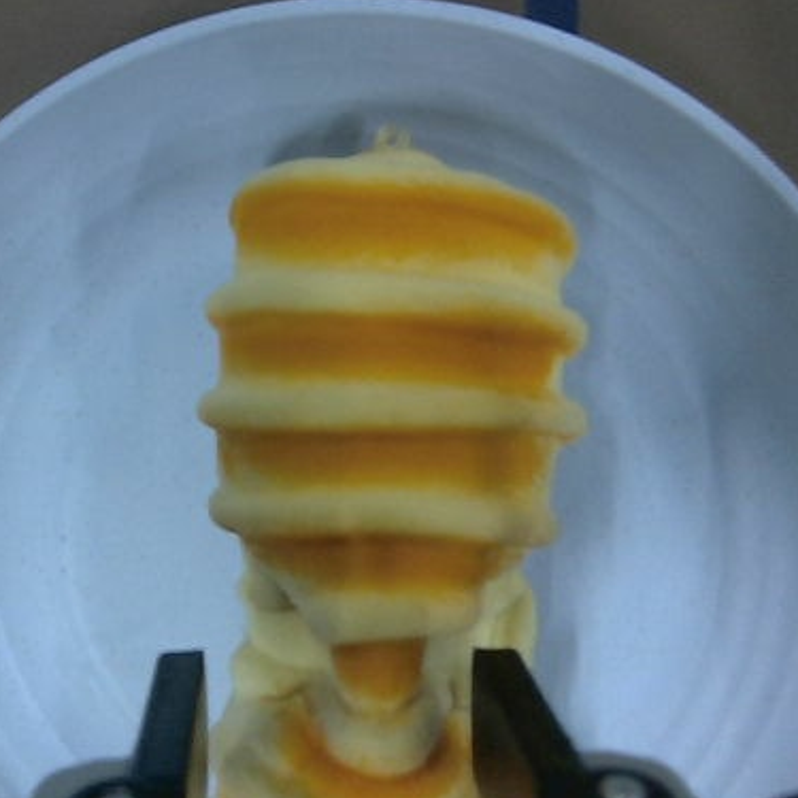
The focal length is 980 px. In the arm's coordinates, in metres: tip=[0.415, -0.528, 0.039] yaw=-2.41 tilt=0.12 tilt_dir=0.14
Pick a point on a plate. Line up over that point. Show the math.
Plate: at (11, 541)
Where the gripper would land: (339, 714)
Offset right in the image ≈ -0.066 m
Offset up in the image ≈ 0.021 m
Image right, in the arm's axes = (cos(yaw), sin(yaw)) = (cos(-2.41), sin(-2.41)) = (-0.744, -0.668)
Image up, in the arm's axes = (-sin(yaw), cos(yaw)) = (0.668, -0.744)
Move = offset right · image right + offset up · image up = -0.066 · (-0.744, -0.668) + 0.021 · (0.668, -0.744) = (0.063, 0.028) m
New position = tip + move = (0.415, -0.528) + (0.063, 0.028) = (0.478, -0.500) m
Distance to move = √(0.063² + 0.028²) = 0.069 m
Lined up before moving (within 0.02 m)? 0.069 ≥ 0.02, so no
